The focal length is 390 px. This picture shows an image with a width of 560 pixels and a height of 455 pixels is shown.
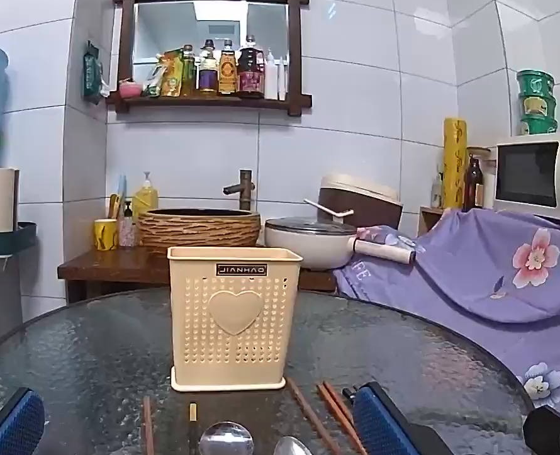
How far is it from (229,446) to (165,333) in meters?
0.324

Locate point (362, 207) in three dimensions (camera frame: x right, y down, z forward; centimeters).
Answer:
(28.1, -7.1, 128.8)

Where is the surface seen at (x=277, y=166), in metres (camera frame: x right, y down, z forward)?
(-0.007, -0.237, 1.497)

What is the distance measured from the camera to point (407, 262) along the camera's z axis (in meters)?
1.014

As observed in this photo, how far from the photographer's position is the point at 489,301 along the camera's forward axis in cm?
89.6

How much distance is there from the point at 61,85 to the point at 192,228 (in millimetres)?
604

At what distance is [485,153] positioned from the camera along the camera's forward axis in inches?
51.80

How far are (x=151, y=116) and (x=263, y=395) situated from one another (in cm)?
127.9

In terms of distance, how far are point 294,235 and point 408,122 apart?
2.787 ft

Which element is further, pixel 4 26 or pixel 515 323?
pixel 4 26

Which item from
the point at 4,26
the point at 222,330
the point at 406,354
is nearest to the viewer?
the point at 222,330

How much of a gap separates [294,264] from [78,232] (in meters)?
0.989

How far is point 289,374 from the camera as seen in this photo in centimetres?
47.2

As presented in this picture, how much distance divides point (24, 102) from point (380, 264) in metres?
1.174

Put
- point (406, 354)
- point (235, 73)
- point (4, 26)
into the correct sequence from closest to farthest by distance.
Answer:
point (406, 354), point (4, 26), point (235, 73)

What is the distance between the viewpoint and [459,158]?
1391 millimetres

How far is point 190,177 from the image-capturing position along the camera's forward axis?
1456 millimetres

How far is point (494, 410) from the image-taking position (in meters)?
0.391

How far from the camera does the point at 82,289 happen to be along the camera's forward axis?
1.076m

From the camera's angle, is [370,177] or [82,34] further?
[370,177]

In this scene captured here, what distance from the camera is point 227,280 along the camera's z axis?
395 millimetres

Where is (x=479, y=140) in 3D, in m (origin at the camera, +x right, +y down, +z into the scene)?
(0.843, -0.377, 1.429)

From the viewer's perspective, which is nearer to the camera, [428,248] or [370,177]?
[428,248]
